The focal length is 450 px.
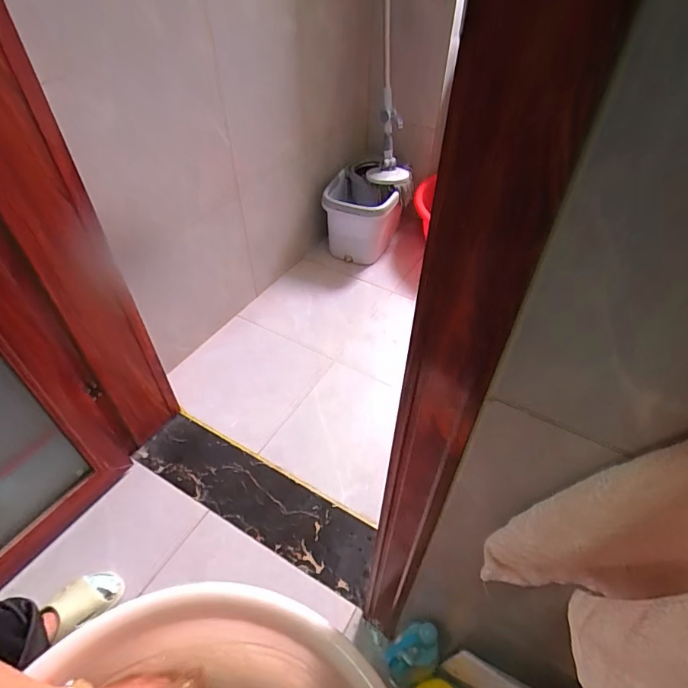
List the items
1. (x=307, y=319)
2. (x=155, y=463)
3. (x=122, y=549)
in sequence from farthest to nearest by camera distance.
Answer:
1. (x=307, y=319)
2. (x=155, y=463)
3. (x=122, y=549)

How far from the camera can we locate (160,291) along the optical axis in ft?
4.264

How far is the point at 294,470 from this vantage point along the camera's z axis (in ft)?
3.604

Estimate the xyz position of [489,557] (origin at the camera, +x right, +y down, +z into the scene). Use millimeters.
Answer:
(131, 193, 404)

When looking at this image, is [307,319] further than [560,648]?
Yes

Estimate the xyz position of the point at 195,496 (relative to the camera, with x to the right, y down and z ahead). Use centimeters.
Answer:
(-34.9, 35.8, 105.0)

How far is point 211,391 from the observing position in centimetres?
126.5

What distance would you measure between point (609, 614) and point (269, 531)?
80.4 centimetres

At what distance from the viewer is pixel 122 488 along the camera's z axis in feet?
3.490

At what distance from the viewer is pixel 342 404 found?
1252mm

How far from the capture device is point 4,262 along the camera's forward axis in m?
0.683

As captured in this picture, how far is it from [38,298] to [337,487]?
72.9cm

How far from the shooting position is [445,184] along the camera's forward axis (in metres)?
0.236

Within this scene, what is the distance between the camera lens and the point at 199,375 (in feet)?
4.367

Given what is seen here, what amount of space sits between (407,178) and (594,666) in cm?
139.1

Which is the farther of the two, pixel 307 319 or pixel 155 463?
pixel 307 319

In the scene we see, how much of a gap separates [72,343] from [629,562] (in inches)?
36.22

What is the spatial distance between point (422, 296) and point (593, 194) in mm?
119

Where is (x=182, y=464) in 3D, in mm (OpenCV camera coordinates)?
(-395, 295, 1094)

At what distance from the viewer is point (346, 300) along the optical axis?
147.6cm

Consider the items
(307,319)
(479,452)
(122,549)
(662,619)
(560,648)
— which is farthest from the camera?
(307,319)

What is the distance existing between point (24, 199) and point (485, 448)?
30.01 inches

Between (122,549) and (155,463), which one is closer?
(122,549)
